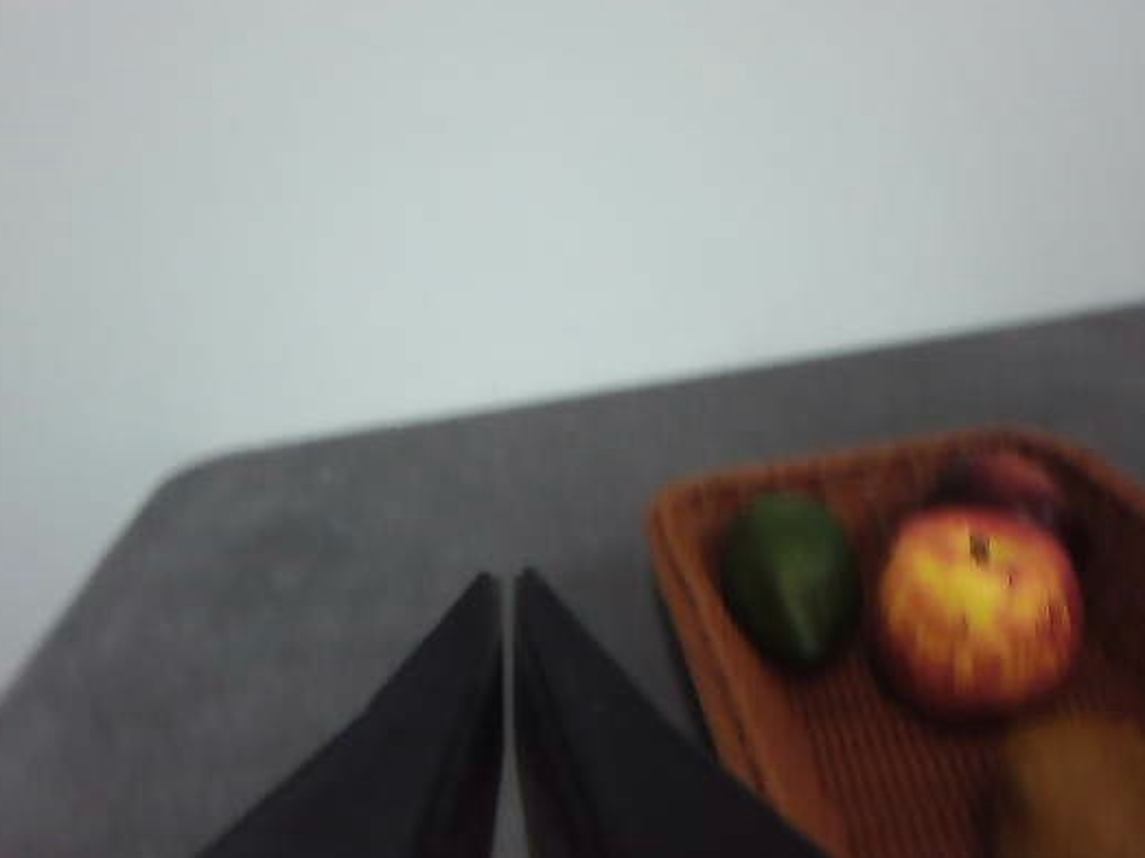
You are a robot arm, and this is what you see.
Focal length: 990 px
[request] Tell me how wide the green fruit is. Measure in cm.
[reply] 5.5 centimeters
[request] Camera-to-green fruit range? Measure in cm.
[reply] 39.2 centimeters
